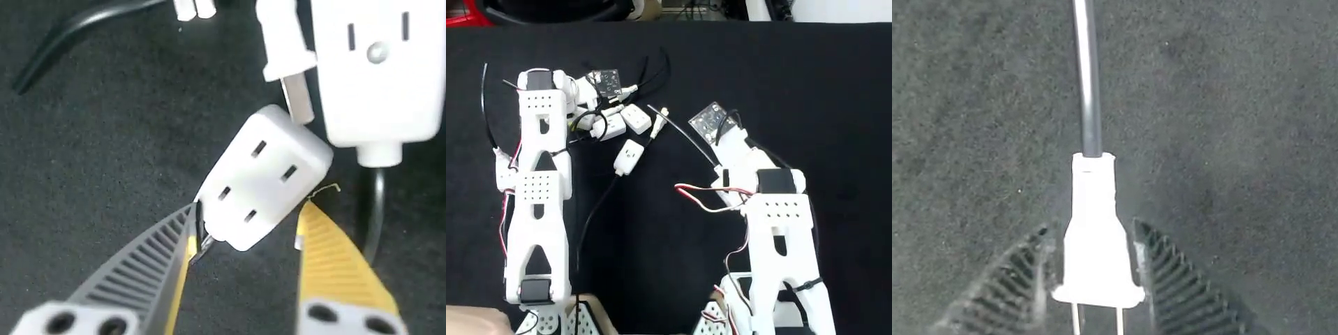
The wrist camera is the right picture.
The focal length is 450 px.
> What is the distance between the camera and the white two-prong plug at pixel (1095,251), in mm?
122 mm
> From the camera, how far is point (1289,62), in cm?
20.6 cm
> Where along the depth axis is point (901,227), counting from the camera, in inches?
7.0 in
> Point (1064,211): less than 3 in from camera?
No
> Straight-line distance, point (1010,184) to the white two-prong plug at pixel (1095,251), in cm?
7.6 cm
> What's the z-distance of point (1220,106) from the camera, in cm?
20.1 cm
